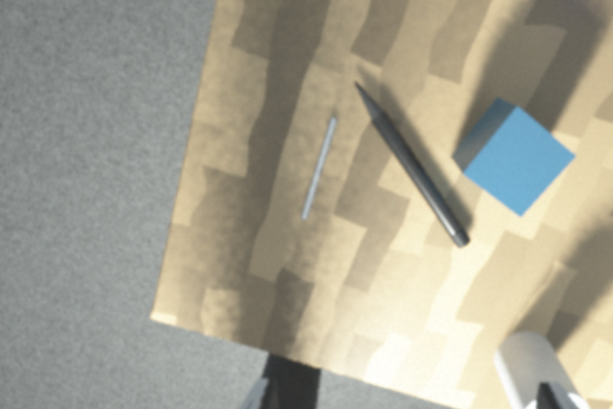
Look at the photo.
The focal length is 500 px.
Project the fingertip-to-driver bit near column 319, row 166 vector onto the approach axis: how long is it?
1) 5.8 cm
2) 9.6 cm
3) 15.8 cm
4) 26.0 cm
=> 4)
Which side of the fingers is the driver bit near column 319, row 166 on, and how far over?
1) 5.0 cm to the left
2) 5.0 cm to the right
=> 1)
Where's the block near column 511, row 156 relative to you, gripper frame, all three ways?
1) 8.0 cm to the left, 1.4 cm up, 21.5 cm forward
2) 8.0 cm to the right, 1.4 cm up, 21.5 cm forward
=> 2)
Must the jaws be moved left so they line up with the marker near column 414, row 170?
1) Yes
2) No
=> 2)
